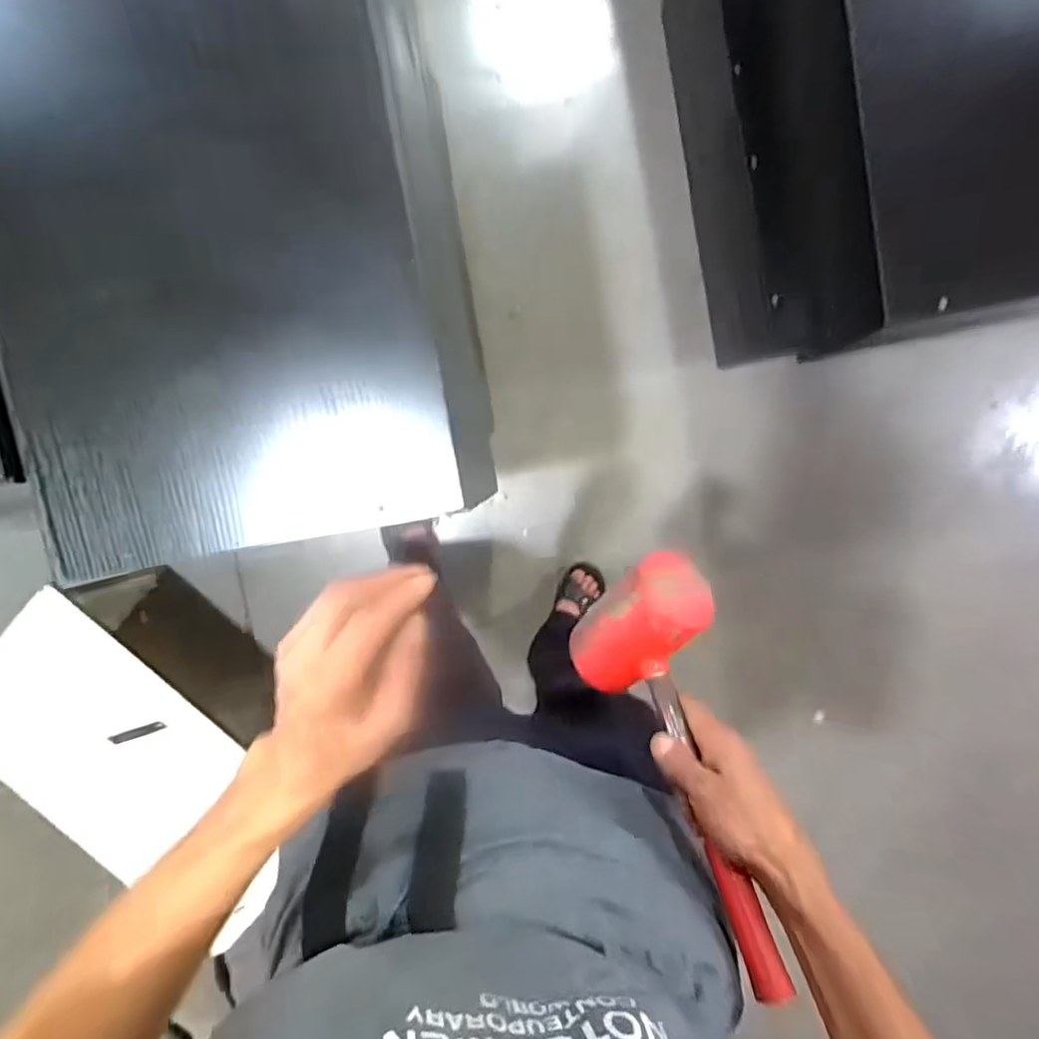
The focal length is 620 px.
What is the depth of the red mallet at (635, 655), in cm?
49.1
